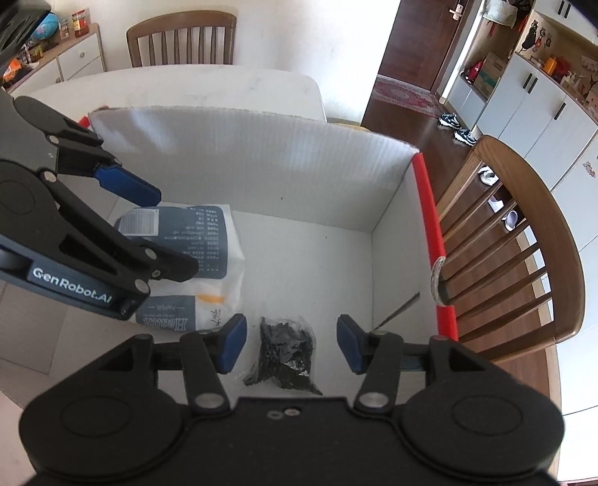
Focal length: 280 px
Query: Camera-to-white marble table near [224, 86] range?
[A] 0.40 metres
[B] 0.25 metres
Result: [A] 0.40 metres
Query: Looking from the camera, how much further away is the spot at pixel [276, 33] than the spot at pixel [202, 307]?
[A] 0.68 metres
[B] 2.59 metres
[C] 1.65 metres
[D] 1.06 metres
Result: [A] 0.68 metres
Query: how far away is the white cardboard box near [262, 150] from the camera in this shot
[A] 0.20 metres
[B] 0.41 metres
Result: [A] 0.20 metres
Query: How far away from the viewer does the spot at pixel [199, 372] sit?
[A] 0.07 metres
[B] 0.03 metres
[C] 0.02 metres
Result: [A] 0.07 metres
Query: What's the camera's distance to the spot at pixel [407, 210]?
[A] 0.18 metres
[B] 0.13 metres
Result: [A] 0.18 metres
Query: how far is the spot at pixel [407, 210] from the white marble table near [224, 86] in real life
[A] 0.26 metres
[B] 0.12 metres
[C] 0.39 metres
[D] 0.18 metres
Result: [C] 0.39 metres
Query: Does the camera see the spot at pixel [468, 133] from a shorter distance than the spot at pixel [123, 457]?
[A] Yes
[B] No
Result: [B] No
